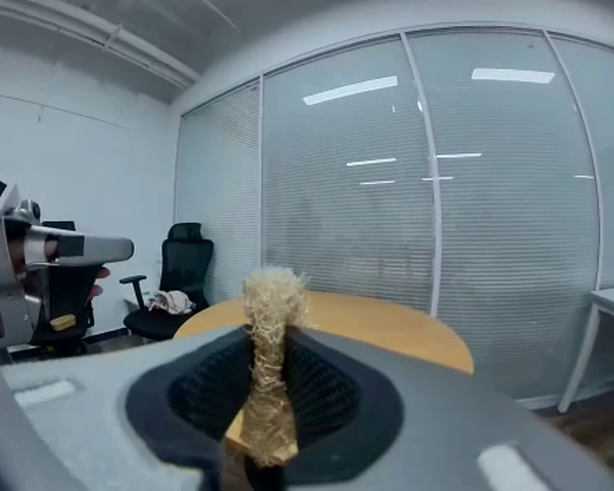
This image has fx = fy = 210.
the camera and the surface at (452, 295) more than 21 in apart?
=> Yes.
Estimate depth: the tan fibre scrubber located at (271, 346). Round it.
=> 10 cm.
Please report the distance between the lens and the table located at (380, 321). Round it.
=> 82 cm.
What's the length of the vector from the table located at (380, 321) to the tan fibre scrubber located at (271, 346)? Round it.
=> 82 cm.
